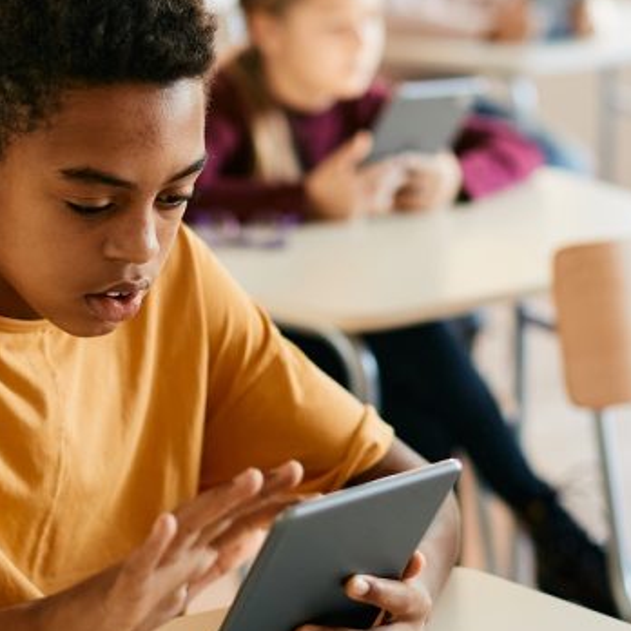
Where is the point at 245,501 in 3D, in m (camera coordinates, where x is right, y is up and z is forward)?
(-0.04, -0.11, 1.13)

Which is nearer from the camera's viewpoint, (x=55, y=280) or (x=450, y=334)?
(x=55, y=280)

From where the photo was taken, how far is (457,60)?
4.57 m

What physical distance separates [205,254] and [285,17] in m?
1.46

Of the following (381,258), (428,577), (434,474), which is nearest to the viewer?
(434,474)

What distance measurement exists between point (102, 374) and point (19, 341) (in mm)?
97

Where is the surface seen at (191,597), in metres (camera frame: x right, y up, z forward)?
(-0.11, -0.24, 1.64)

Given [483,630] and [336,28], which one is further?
[336,28]

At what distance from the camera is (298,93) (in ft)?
9.65

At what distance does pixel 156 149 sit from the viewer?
4.00 ft

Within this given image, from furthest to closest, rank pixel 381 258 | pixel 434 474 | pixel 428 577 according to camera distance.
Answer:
pixel 381 258, pixel 428 577, pixel 434 474

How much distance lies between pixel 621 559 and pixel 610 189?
3.59 feet

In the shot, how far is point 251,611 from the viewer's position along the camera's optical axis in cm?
114

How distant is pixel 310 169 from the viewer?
9.74 ft

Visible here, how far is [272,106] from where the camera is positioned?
9.60 feet

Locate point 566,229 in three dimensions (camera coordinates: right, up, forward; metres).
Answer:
(0.36, 0.12, 2.78)

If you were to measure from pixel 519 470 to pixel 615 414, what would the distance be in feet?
4.78

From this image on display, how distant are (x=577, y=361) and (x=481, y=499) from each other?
0.98 m

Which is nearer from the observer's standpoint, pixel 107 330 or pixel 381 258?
pixel 107 330

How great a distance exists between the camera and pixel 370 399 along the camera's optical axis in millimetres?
2338

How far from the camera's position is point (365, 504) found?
1136mm

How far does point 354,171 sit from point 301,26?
259 millimetres

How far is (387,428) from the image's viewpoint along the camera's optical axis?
157 cm
